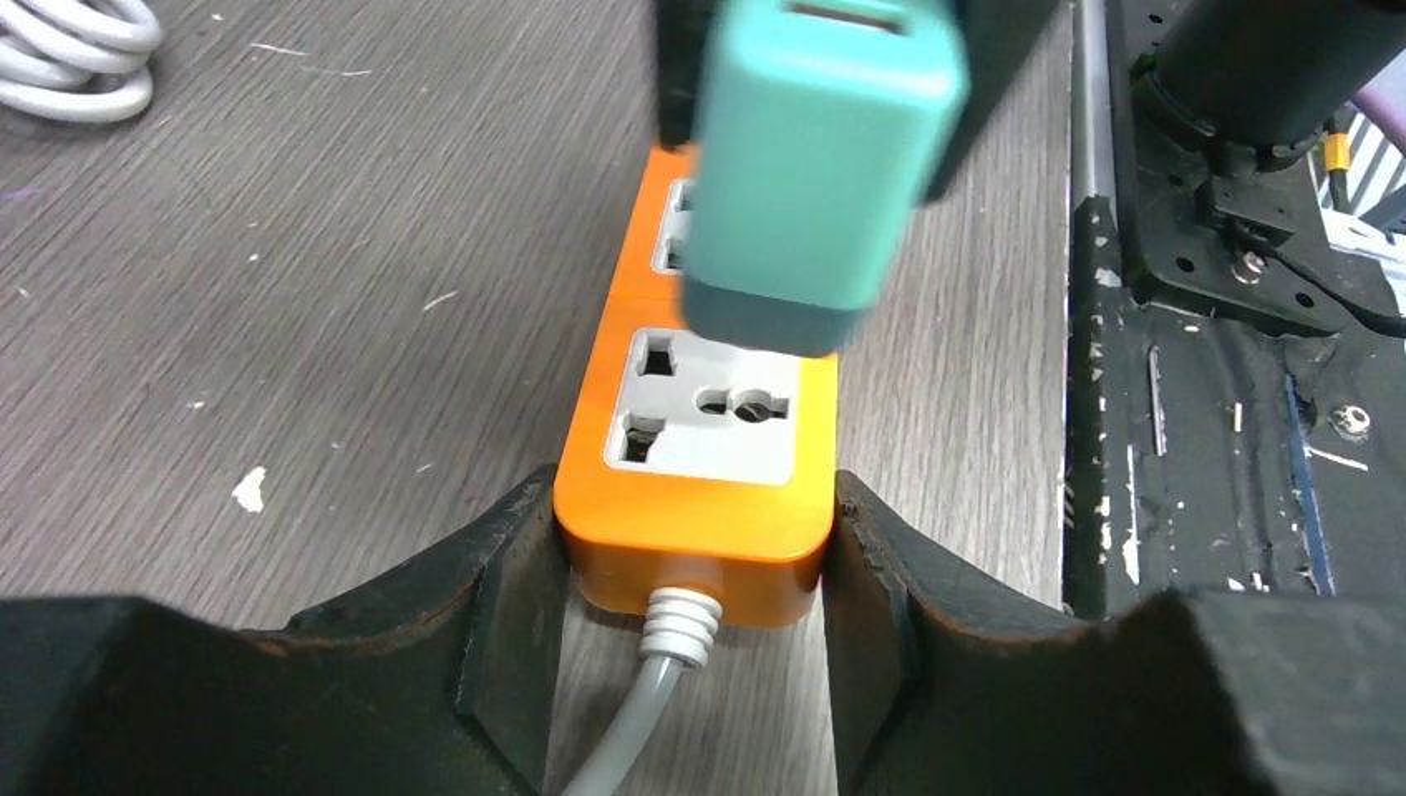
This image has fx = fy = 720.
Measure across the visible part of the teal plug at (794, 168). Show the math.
Physical span ≈ 2.5 cm
Edge pixels: (696, 157), (925, 184)
Apparent span = √((925 - 696)² + (184 - 157)²) = 231 px
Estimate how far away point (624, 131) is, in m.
0.23
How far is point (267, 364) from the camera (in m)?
0.18
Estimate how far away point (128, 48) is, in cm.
19.4
